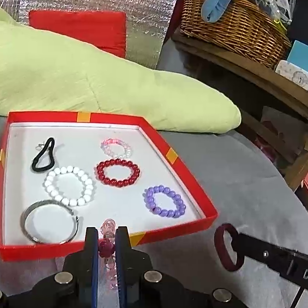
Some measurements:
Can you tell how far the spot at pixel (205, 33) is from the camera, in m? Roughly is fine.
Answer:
0.75 m
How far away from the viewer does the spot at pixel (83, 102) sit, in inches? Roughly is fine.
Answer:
17 in
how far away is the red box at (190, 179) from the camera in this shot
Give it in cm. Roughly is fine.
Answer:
34 cm
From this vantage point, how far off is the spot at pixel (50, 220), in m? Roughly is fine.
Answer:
0.22 m
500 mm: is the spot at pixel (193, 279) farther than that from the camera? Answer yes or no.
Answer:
no
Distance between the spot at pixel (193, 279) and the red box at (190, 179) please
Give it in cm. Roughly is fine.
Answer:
15 cm
